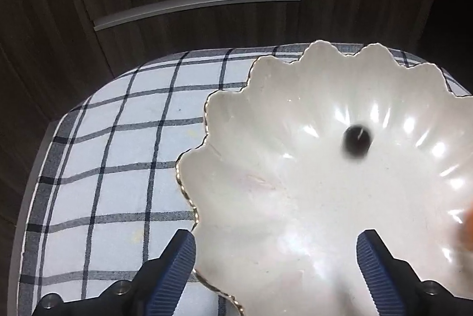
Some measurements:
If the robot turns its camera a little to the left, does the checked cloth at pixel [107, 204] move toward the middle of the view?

yes

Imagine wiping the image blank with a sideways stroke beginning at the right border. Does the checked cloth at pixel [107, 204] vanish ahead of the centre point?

no

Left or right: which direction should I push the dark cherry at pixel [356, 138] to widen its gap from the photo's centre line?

right

